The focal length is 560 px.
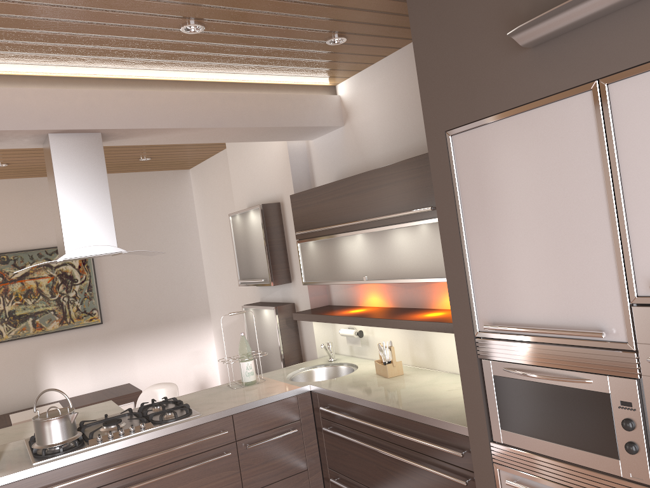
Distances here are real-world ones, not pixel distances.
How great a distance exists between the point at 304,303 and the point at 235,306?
5.37 feet

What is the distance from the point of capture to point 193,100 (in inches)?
122

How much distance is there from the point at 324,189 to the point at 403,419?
1406mm

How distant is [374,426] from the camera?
2.70m

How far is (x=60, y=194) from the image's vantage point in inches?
109

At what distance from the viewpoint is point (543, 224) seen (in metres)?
1.78

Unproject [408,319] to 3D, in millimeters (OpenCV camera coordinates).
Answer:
(427, 385, 2881)

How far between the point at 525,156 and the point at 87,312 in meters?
4.77

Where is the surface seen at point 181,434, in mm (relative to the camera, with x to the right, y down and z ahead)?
(-725, 962, 2850)

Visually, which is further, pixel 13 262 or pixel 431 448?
pixel 13 262

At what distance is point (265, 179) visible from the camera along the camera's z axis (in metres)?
4.30

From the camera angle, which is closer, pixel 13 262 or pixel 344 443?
pixel 344 443

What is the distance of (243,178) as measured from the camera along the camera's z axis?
464 cm

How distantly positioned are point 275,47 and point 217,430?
198 cm

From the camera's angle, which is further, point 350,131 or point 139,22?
point 350,131

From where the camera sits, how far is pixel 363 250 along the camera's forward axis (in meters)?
3.09

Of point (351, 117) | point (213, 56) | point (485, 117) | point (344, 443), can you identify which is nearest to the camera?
point (485, 117)

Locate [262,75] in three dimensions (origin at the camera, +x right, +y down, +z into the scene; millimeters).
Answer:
(-356, -960, 3207)

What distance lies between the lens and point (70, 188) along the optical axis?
2.80 metres

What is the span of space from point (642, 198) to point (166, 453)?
7.75 ft

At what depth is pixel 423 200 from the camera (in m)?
2.63

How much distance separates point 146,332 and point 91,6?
4.17m

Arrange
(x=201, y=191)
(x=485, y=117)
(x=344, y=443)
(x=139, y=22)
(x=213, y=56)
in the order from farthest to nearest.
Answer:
(x=201, y=191) → (x=344, y=443) → (x=213, y=56) → (x=139, y=22) → (x=485, y=117)
